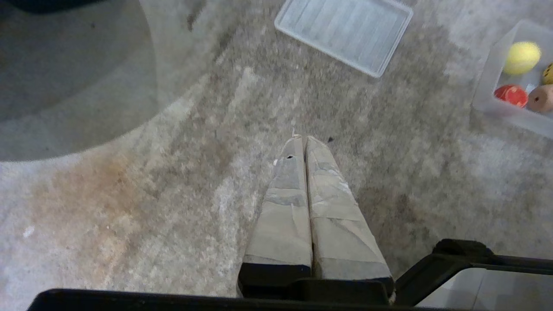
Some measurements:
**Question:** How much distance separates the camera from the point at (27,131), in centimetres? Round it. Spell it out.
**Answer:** Sixty-four centimetres

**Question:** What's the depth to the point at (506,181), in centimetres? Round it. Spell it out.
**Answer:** Sixty centimetres

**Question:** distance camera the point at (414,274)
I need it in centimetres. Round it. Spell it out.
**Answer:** Forty centimetres

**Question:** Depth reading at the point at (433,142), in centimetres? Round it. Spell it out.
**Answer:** Sixty-one centimetres

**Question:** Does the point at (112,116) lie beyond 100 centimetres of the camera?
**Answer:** No

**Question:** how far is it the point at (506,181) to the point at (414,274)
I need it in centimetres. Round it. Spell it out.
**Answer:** Thirty-eight centimetres

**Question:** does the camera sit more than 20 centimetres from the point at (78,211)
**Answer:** Yes

